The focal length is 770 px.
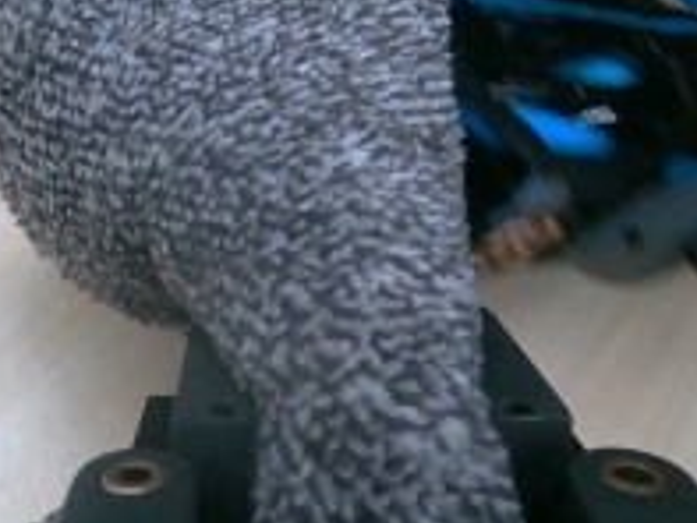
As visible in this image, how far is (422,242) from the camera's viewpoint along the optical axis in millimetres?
80

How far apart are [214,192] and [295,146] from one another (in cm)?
1.0

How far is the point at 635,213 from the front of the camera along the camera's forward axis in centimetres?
13.6

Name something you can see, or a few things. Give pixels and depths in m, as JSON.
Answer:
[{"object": "grey terry cloth", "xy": [274, 181], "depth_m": 0.082}]

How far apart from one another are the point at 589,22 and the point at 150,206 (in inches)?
3.84

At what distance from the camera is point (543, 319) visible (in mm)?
187

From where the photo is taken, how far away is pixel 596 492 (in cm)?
7.0

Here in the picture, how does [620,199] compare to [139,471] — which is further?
[620,199]

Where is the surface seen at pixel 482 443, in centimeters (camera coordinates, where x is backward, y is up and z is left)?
(-7.1, -1.7, -1.2)

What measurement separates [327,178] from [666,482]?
1.72 inches

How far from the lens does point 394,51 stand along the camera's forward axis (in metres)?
0.092

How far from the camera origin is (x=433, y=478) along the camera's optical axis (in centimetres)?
6.6

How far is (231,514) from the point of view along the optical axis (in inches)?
2.97

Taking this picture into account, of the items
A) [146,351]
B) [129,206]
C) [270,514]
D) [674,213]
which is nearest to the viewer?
[270,514]

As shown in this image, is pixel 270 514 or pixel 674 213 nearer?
pixel 270 514

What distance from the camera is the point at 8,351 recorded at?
0.481 feet

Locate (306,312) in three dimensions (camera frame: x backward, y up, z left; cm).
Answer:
(-7.6, -0.5, 0.4)
